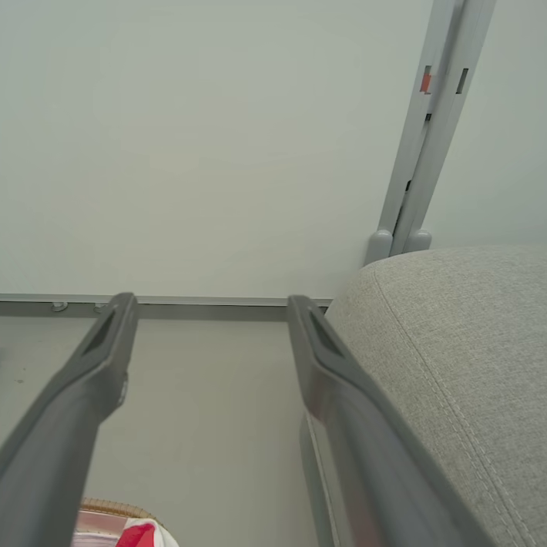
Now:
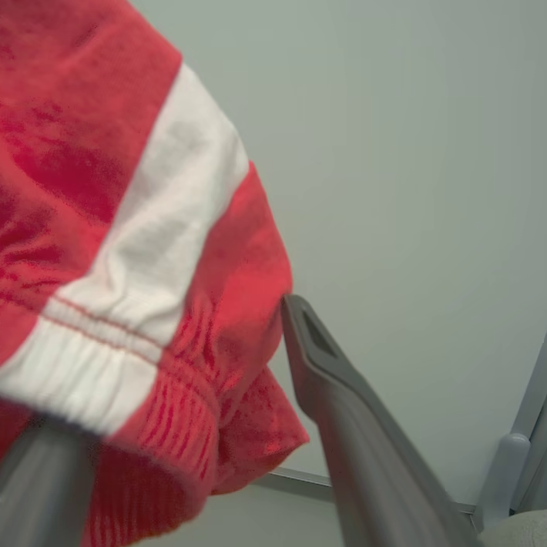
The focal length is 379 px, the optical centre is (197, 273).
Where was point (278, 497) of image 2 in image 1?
[198, 325]
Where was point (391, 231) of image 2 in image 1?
[266, 46]
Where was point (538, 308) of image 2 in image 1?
[395, 111]
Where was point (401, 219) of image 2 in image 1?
[273, 32]
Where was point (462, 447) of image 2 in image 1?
[340, 250]
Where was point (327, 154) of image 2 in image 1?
out of view
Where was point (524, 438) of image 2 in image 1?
[388, 233]
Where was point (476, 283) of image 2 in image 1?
[343, 93]
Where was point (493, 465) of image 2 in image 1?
[365, 261]
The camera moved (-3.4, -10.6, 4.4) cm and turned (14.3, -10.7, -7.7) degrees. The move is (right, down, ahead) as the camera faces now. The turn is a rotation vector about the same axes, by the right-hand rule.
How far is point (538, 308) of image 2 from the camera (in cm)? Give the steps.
In image 1: (395, 111)
Lens distortion: too large to triangulate
Depth by eye: about 49.9 cm
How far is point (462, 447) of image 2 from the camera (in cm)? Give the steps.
In image 1: (340, 250)
Lens distortion: too large to triangulate
Depth by eye: about 58.2 cm
